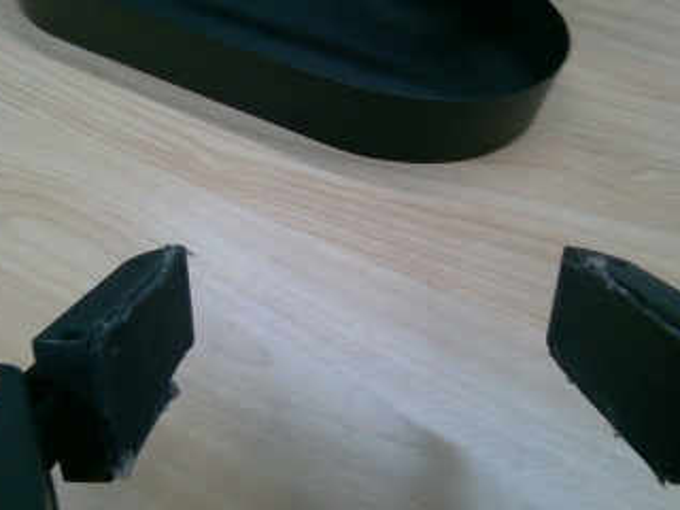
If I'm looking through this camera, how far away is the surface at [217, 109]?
about 20.5 centimeters
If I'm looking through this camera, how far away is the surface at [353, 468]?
about 12.1 centimeters
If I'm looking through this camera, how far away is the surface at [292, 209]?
about 17.4 centimeters
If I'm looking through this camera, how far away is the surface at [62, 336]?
about 6.3 centimeters
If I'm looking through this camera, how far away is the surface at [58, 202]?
about 16.6 centimeters
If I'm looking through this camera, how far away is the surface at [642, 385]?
about 7.4 centimeters
